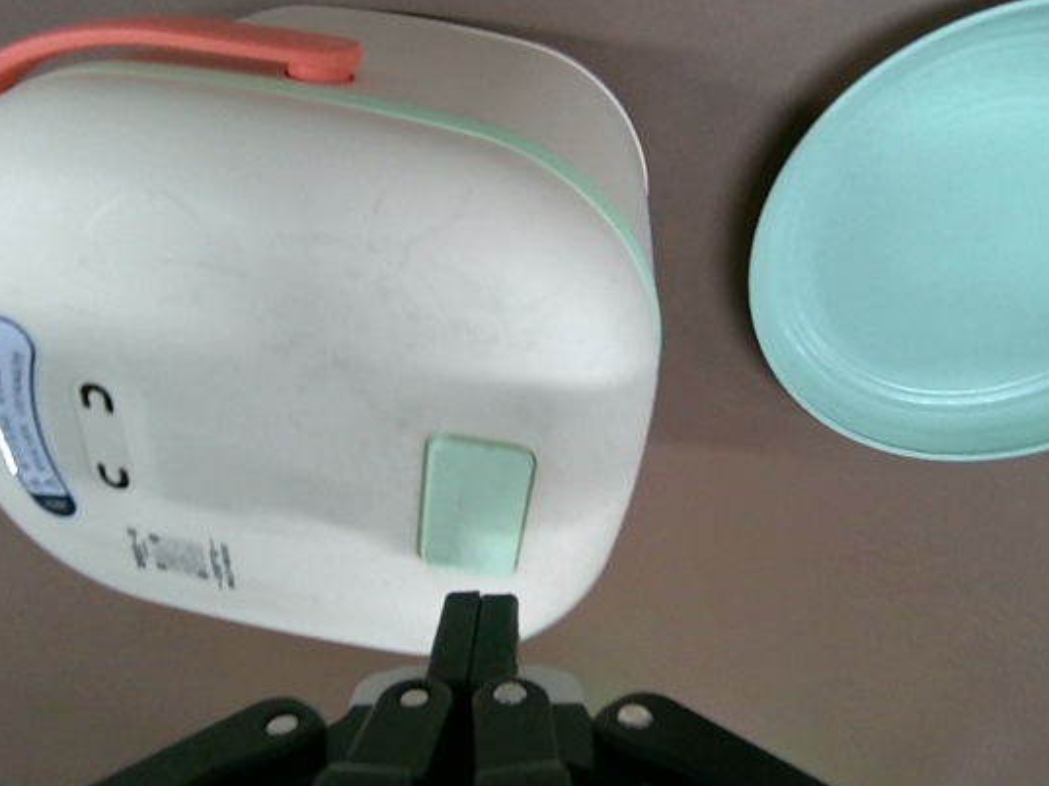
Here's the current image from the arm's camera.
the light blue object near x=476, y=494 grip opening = 2.5 centimeters
